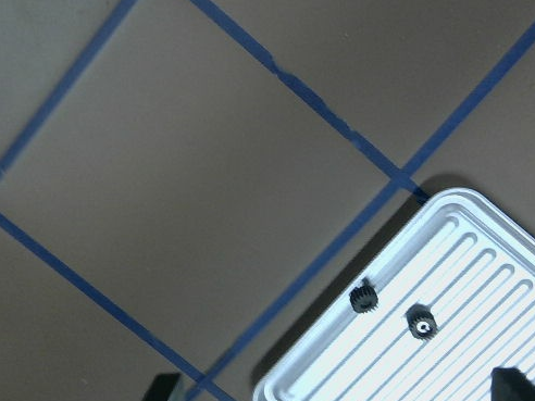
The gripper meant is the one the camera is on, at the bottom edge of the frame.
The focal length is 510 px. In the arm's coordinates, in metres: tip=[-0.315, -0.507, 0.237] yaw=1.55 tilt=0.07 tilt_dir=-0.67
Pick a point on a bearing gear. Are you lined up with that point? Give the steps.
Bearing gear: pixel (421, 322)
Where the gripper would land: (325, 221)
Gap right in the image ≈ 0.076 m
Gap up in the image ≈ -0.083 m
Image right, in the arm's axes = (cos(yaw), sin(yaw)) = (cos(1.55), sin(1.55)) = (0.021, 1.000)
Image up, in the arm's axes = (-sin(yaw), cos(yaw)) = (-1.000, 0.021)
Move = gap right × image right + gap up × image up = 0.076 × (0.021, 1.000) + (-0.083) × (-1.000, 0.021) = (0.085, 0.074) m
New position = tip + move = (-0.315, -0.507) + (0.085, 0.074) = (-0.230, -0.433) m
Distance to move = √(0.085² + 0.074²) = 0.113 m
Lined up (within 0.02 m)? 0.113 ≥ 0.02, so no
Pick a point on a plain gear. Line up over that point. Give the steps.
Plain gear: pixel (362, 297)
Where the gripper would land: (325, 221)
Gap right in the image ≈ 0.028 m
Gap up in the image ≈ -0.059 m
Image right, in the arm's axes = (cos(yaw), sin(yaw)) = (cos(1.55), sin(1.55)) = (0.021, 1.000)
Image up, in the arm's axes = (-sin(yaw), cos(yaw)) = (-1.000, 0.021)
Move = gap right × image right + gap up × image up = 0.028 × (0.021, 1.000) + (-0.059) × (-1.000, 0.021) = (0.060, 0.027) m
New position = tip + move = (-0.315, -0.507) + (0.060, 0.027) = (-0.255, -0.480) m
Distance to move = √(0.060² + 0.027²) = 0.066 m
Lined up already (within 0.02 m)? 0.066 ≥ 0.02, so no
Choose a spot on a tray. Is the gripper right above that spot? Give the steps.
Tray: pixel (513, 308)
Where the gripper would land: (325, 221)
Gap right in the image ≈ 0.151 m
Gap up in the image ≈ -0.075 m
Image right, in the arm's axes = (cos(yaw), sin(yaw)) = (cos(1.55), sin(1.55)) = (0.021, 1.000)
Image up, in the arm's axes = (-sin(yaw), cos(yaw)) = (-1.000, 0.021)
Move = gap right × image right + gap up × image up = 0.151 × (0.021, 1.000) + (-0.075) × (-1.000, 0.021) = (0.078, 0.149) m
New position = tip + move = (-0.315, -0.507) + (0.078, 0.149) = (-0.237, -0.358) m
Distance to move = √(0.078² + 0.149²) = 0.168 m
Lined up (within 0.02 m)? 0.168 ≥ 0.02, so no
